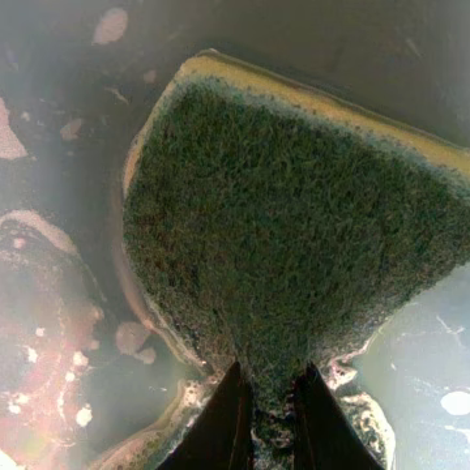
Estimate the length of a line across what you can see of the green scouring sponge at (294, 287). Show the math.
Physical size ≈ 6.2 cm
Edges: (254, 390), (364, 110)
Size in the image = √((364 - 254)² + (390 - 110)²) = 301 px
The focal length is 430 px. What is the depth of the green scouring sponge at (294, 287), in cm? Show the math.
Distance = focal length × physical size / size in the image = 430 × 6.2 / 301 = 8.9 cm
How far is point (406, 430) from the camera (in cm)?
10.7
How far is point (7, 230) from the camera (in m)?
0.092
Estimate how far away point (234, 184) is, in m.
0.087
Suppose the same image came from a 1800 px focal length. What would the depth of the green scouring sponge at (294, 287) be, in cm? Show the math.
Distance = focal length × physical size / size in the image = 1800 × 6.2 / 301 = 37.1 cm
